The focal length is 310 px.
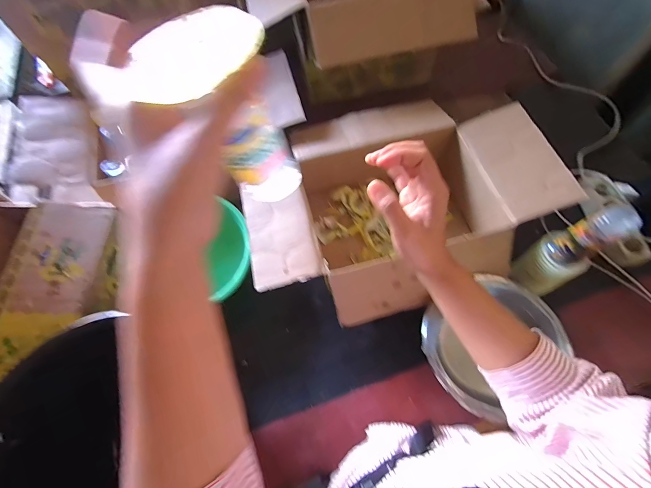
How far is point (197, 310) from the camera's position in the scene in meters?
0.18

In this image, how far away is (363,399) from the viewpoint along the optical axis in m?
0.54

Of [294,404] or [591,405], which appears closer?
[591,405]

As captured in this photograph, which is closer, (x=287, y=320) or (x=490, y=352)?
(x=490, y=352)

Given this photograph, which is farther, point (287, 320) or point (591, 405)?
point (287, 320)

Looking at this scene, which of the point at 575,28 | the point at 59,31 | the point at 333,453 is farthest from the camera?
the point at 575,28

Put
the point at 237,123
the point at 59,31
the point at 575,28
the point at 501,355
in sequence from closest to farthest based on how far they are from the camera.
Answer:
the point at 237,123
the point at 501,355
the point at 59,31
the point at 575,28

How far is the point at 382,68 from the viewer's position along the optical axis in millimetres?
809

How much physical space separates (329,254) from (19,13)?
0.84 meters

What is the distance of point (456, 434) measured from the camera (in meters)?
0.41

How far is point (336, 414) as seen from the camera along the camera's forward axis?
0.54 metres

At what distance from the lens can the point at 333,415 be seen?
0.54 metres

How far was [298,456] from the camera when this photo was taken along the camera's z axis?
1.692 ft

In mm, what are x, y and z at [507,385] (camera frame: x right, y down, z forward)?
(174, 135, 295)

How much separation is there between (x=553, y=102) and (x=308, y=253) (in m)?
0.88

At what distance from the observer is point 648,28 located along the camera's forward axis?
80.9 cm

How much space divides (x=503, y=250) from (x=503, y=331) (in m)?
0.30

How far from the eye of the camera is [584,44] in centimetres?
99.0

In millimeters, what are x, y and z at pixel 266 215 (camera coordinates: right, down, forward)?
(-109, -52, 566)

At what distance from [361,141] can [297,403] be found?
505 mm

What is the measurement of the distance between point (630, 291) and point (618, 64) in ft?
2.56

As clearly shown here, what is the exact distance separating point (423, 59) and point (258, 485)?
3.000 feet

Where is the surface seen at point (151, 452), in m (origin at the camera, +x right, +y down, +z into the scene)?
(-0.093, 0.111, 0.164)
